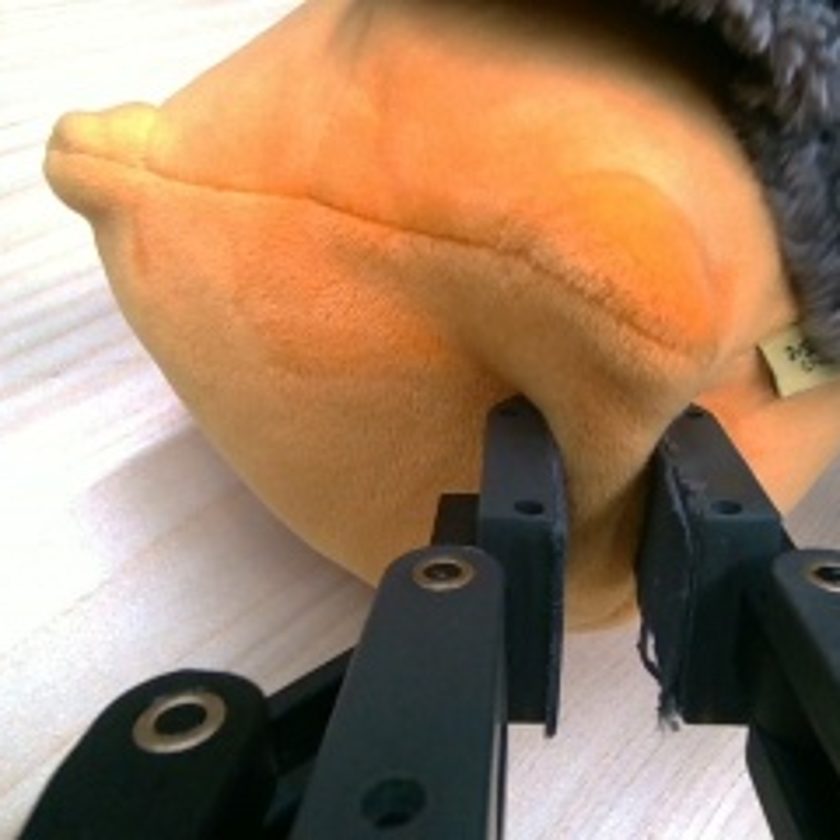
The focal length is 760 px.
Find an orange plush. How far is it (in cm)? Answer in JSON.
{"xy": [432, 215], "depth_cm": 9.0}
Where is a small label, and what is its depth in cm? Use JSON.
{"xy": [803, 369], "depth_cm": 10.7}
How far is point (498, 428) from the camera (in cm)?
9.3
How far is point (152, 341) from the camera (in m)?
0.108
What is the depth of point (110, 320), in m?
0.173
